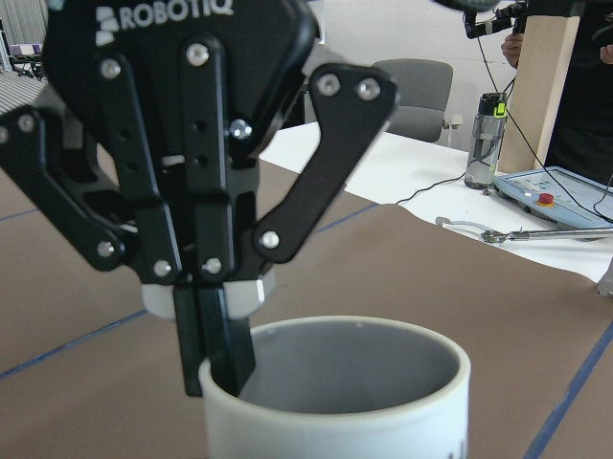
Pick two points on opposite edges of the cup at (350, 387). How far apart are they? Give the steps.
Actual size: about 7.1 cm
Edge pixels: (202, 387), (467, 387)
Size in the image = 467 - 202 = 265 px
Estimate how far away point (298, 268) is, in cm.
61.7
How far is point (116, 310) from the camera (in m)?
0.536
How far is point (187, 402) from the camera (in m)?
0.412
